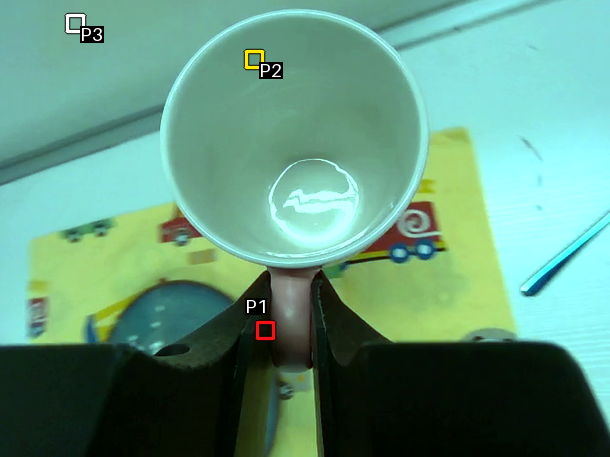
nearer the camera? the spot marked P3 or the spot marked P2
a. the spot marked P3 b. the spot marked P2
b
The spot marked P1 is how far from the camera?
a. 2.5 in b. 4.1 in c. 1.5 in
b
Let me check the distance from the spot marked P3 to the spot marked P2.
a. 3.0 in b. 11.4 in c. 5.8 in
b
